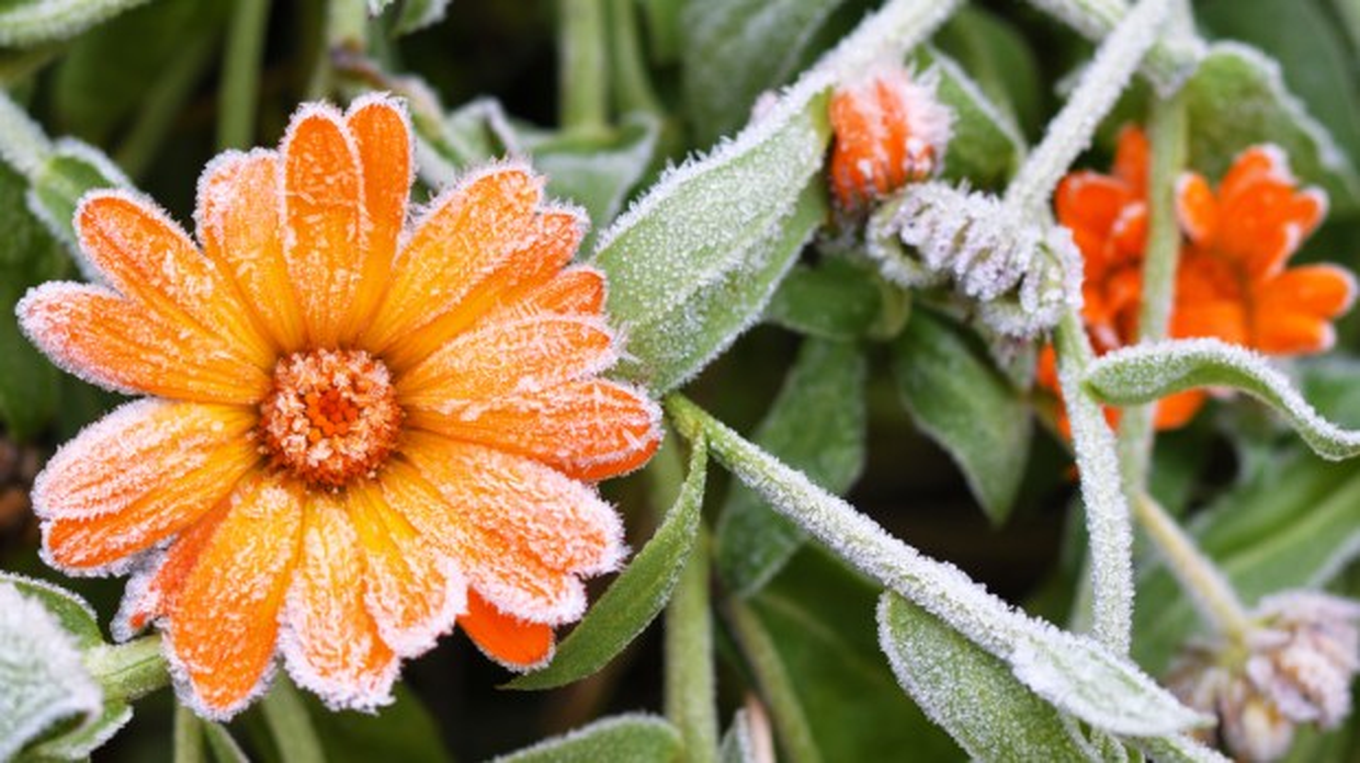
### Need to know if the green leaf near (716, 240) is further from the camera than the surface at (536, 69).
no

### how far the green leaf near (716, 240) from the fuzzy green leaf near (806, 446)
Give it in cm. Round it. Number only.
3

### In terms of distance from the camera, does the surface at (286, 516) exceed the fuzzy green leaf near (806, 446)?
no

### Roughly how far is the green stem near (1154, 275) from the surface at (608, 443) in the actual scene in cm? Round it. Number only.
7

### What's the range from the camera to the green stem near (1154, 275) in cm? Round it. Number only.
25

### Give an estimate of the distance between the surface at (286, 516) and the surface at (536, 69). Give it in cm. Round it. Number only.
11

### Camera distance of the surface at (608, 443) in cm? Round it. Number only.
21

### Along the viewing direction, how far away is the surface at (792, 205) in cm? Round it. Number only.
23

